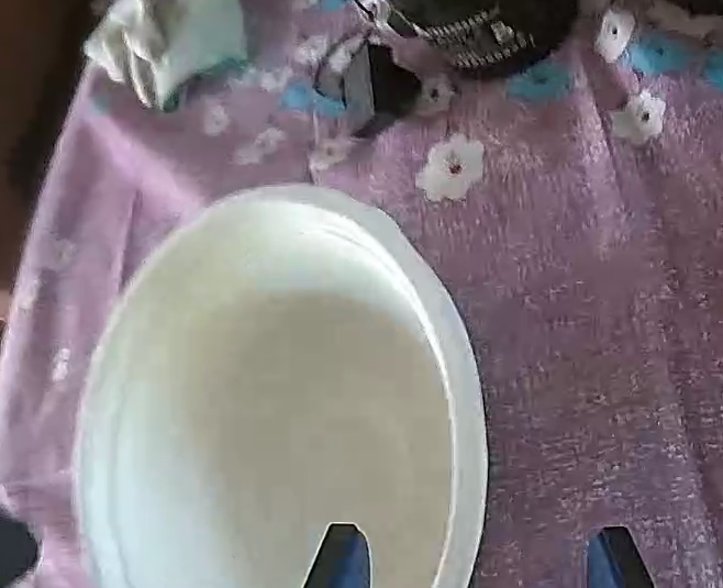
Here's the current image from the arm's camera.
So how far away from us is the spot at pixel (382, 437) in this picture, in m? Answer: 0.205 metres.
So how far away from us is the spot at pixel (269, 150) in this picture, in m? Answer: 0.300 metres.
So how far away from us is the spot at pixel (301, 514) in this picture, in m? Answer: 0.213 metres.
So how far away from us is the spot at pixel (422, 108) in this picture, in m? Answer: 0.248 metres.
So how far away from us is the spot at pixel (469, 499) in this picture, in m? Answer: 0.124 metres.
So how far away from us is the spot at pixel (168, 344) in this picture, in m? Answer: 0.214 metres.
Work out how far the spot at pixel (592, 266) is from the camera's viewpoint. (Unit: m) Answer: About 0.182 metres from the camera.
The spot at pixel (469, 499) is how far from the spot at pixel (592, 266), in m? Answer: Looks like 0.087 metres.
